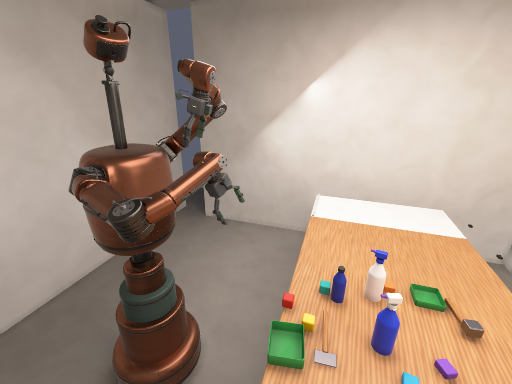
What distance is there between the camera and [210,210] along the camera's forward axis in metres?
3.561

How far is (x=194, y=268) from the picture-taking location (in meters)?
2.516

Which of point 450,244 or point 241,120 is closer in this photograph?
point 450,244

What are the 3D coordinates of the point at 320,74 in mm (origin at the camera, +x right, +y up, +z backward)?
(650, 1184, -2541)

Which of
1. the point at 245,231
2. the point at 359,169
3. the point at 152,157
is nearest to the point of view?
the point at 152,157

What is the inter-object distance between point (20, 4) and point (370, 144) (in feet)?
9.912

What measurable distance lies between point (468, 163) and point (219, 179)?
2.593 metres

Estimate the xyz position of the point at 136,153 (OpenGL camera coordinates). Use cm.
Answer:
(-51.8, 16.7, -109.4)

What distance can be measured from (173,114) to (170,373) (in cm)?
289.7

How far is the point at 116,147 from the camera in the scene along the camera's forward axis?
1147 millimetres

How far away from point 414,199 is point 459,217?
1.499 feet

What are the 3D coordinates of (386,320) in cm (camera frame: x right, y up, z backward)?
(46.2, -45.5, -89.4)

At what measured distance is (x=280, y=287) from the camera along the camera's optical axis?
2276 millimetres

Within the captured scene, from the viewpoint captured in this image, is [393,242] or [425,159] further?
[425,159]

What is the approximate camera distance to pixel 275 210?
3.232 meters

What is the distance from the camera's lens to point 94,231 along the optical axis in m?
1.138

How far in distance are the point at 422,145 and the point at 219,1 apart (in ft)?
8.260

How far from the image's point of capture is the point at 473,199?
2489 mm

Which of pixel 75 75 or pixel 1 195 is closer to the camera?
pixel 1 195

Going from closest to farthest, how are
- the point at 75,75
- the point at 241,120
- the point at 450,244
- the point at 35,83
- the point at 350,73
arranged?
1. the point at 450,244
2. the point at 35,83
3. the point at 75,75
4. the point at 350,73
5. the point at 241,120

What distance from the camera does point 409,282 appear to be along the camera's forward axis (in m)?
1.306

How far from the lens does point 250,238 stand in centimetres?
304.6

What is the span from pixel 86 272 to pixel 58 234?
50.8cm
